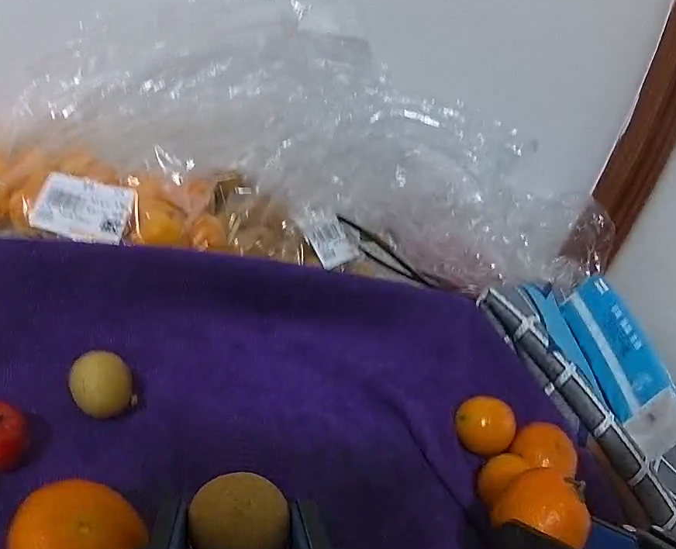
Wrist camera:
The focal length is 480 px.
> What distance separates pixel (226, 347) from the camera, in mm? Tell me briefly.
Depth: 225 mm.
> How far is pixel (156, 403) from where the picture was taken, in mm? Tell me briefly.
The depth is 175 mm.
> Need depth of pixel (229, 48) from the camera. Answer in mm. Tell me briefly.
Somewhere near 322 mm.
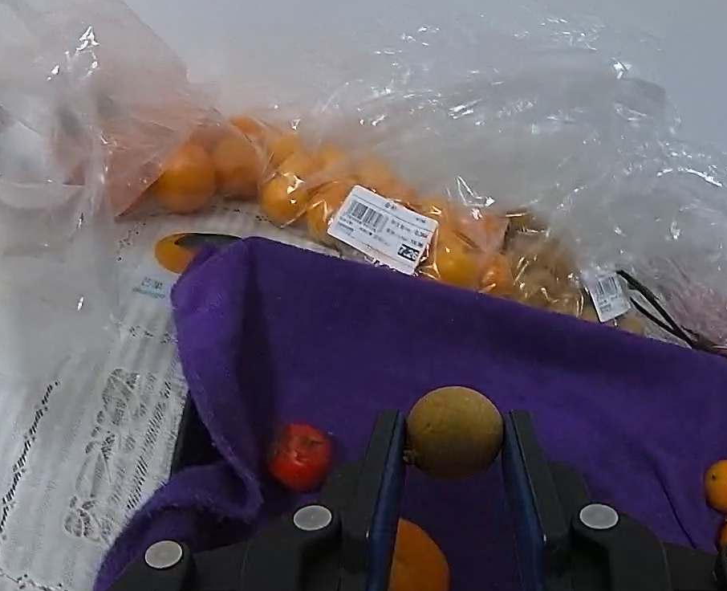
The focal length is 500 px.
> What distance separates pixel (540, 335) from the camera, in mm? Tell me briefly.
Depth: 250 mm.
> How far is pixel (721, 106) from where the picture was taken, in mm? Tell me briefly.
The depth is 336 mm.
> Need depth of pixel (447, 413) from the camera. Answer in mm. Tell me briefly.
Somewhere near 109 mm.
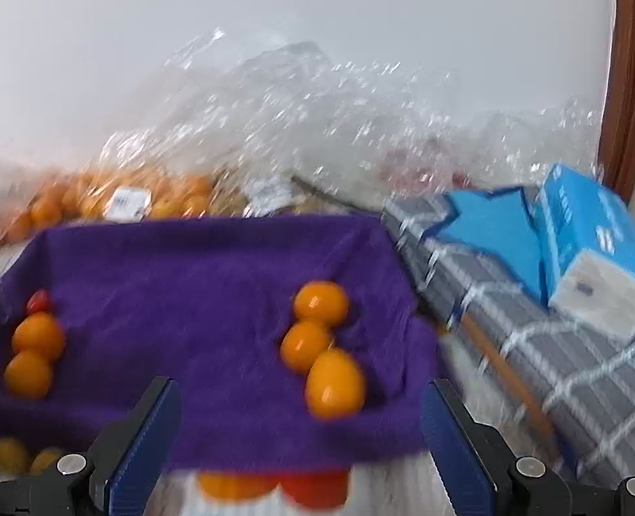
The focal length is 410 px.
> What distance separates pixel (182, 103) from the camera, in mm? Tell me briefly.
Depth: 429 mm.
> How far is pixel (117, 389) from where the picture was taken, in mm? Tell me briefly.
The depth is 231 mm.
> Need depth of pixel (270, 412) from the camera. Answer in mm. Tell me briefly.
Somewhere near 222 mm.
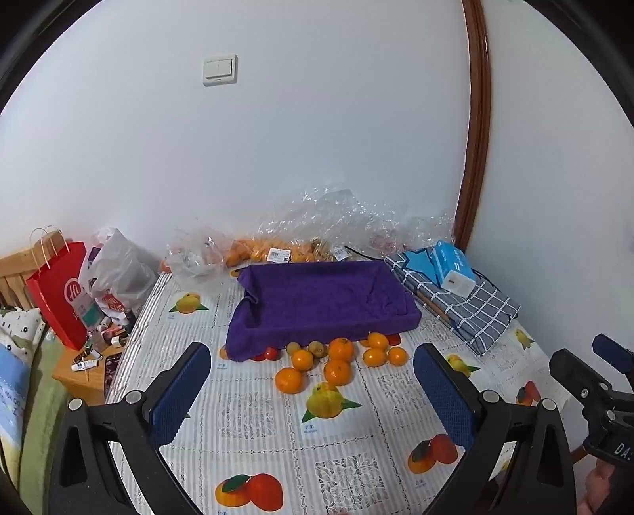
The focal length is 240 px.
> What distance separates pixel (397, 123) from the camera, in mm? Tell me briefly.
Depth: 575 mm.
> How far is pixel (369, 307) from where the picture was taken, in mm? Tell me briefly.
The depth is 485 mm.
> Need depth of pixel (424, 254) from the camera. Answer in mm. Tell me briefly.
Somewhere near 629 mm.
